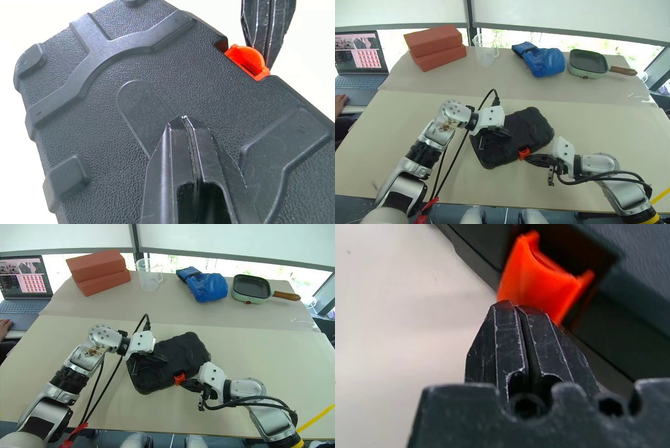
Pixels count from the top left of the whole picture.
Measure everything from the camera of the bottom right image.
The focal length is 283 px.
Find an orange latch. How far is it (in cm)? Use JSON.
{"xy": [544, 279], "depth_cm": 9.6}
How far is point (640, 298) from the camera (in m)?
0.081
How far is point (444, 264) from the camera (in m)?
0.165
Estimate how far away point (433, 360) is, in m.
0.134
